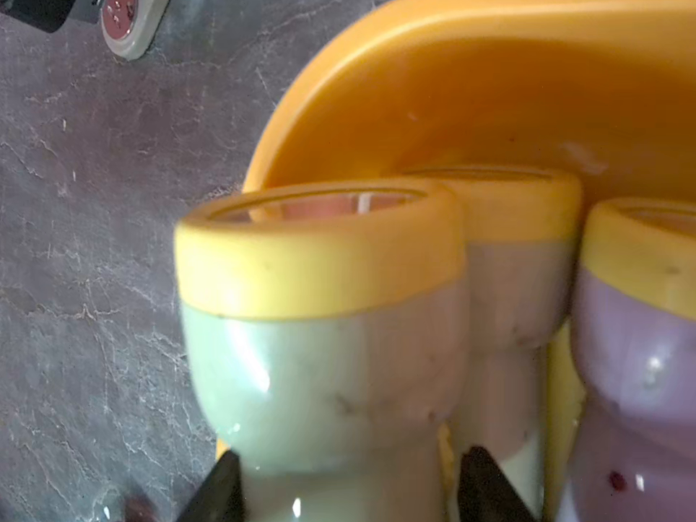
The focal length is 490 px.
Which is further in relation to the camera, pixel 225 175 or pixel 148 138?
pixel 148 138

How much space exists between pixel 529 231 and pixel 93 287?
261 mm

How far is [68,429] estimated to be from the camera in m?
0.317

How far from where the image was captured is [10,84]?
0.317 metres

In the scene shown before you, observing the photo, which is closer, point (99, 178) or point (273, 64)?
point (273, 64)

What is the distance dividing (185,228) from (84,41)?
24.5cm

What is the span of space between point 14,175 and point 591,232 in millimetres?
366

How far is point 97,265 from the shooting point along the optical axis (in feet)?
0.897

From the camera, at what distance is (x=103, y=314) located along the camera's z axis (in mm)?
275

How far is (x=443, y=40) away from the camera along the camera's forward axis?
74 mm

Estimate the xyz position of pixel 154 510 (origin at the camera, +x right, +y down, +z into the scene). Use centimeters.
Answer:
(-10.0, 11.8, 26.5)

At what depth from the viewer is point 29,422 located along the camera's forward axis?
354 mm

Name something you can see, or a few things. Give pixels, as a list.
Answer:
- green flashlight (321, 380)

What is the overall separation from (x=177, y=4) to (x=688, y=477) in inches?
8.94

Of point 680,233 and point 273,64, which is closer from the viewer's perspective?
point 680,233

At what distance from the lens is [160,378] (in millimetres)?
248

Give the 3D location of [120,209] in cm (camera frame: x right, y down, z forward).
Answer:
(-11.9, -2.7, 25.3)

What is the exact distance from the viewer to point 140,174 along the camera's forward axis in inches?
9.38
